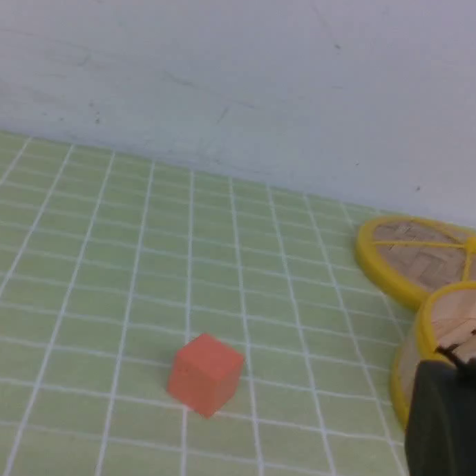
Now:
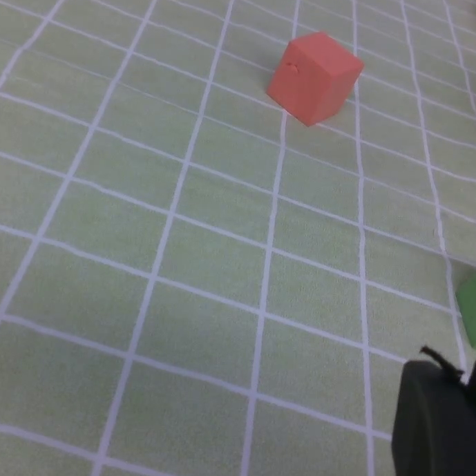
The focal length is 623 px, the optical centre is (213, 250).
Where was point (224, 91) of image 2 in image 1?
[126, 402]
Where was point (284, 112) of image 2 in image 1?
[185, 408]
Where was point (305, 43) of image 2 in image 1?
[191, 351]
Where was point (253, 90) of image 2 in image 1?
[153, 392]
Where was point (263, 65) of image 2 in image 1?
[162, 362]
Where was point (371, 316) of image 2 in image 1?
out of view
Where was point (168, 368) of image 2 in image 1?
out of view
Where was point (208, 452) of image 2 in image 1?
out of view
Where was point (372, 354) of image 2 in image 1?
out of view
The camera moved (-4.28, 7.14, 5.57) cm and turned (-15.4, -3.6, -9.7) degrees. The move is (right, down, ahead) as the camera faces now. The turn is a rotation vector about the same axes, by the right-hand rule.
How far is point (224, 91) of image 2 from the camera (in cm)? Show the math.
Match in image 1: (126, 402)
Lens distortion: small
With the camera's turn undone = (126, 402) rotated by (15.4, 3.6, 9.7) degrees = (158, 219)
Parallax in y = 219 - 91 = 128 px
Pixels from centre = 219 - 250 = -31 px
Depth = (focal length * move down - pixels from centre * move ahead) / parallax = (623 * 7.14 - (-31) * 5.57) / 128 = (4448.22 - (-172.67)) / 128 = 4620.89 / 128 = 36.1 cm
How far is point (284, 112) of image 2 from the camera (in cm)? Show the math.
Match in image 1: (185, 408)
Lens distortion: small
With the camera's turn undone = (185, 408) rotated by (15.4, 3.6, 9.7) degrees = (213, 234)
Parallax in y = 234 - 112 = 122 px
Pixels from centre = 234 - 250 = -16 px
Depth = (focal length * move down - pixels from centre * move ahead) / parallax = (623 * 7.14 - (-16) * 5.57) / 122 = (4448.22 - (-89.12)) / 122 = 4537.34 / 122 = 37.2 cm
